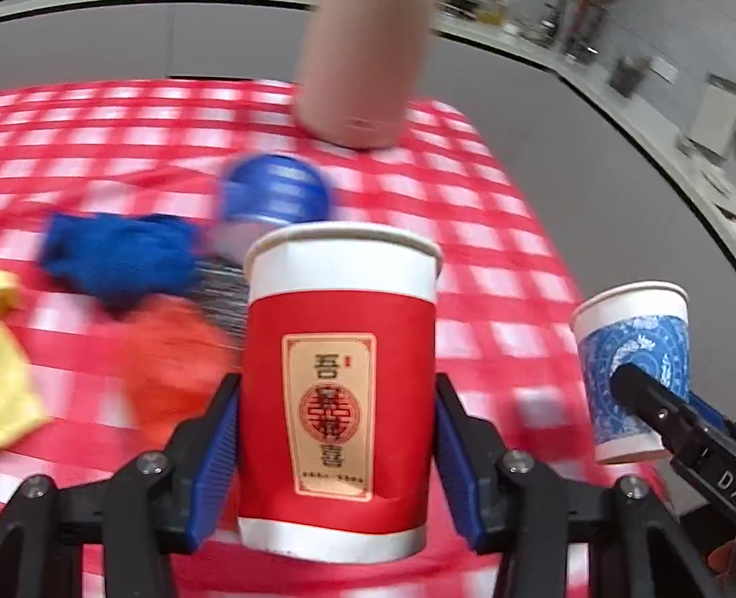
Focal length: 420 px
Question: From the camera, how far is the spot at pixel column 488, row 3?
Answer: ~64 inches

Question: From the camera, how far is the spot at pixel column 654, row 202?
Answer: ~45 inches

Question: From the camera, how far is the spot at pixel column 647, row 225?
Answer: ~47 inches

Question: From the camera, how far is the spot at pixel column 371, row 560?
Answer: ~3 inches

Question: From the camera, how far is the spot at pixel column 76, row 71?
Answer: ~45 inches

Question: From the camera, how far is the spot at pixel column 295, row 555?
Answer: ~3 inches

